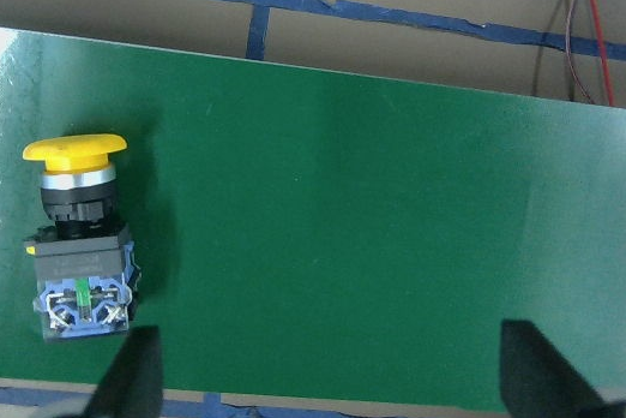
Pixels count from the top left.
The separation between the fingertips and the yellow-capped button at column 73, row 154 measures 125 millimetres.
